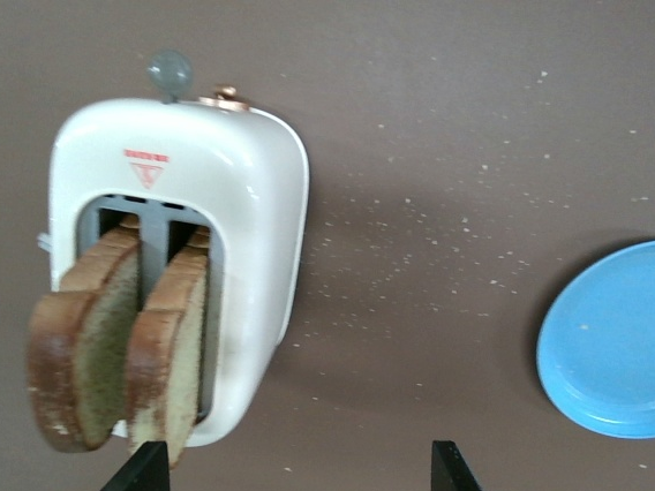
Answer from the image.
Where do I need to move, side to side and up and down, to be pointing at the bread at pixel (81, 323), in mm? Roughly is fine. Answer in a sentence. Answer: To face the bread at pixel (81, 323) head-on, the hand should translate 103 mm left and 40 mm up.
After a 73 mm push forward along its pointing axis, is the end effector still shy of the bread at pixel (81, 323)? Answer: no
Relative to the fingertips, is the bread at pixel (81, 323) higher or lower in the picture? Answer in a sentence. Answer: In the picture, the bread at pixel (81, 323) appears higher than the fingertips.
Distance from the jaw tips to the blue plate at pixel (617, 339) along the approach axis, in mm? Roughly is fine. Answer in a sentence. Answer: Only counting the approach direction, the blue plate is forward of the fingertip plane by 251 mm.
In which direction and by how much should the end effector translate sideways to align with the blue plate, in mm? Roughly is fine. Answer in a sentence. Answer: The lateral move that lines the hand up with the blue plate is 279 mm right.
